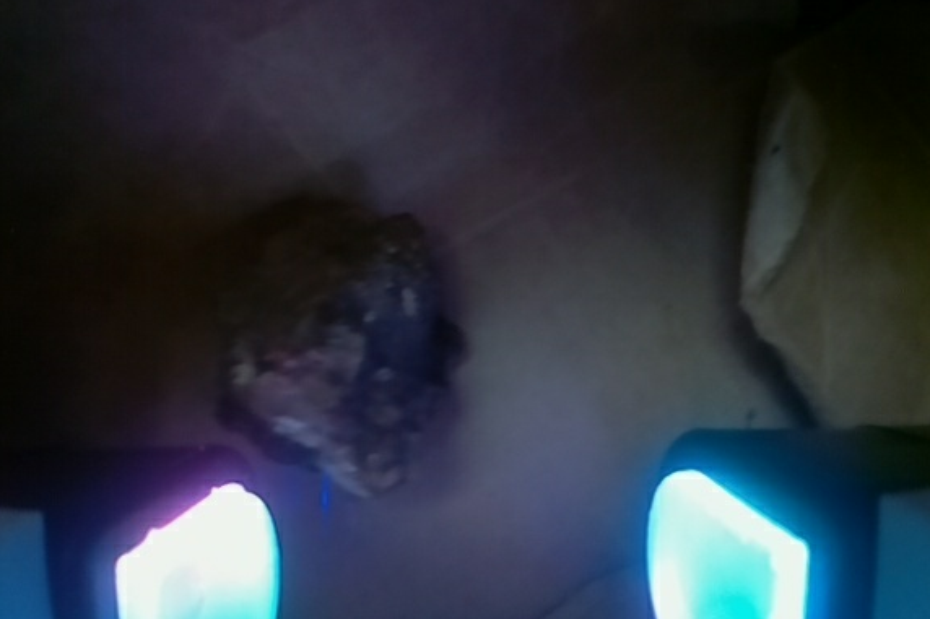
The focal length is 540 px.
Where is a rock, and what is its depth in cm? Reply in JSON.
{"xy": [340, 345], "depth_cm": 6.4}
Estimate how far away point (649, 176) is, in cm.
9.3
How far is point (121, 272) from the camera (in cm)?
8.6
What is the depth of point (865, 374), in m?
0.089
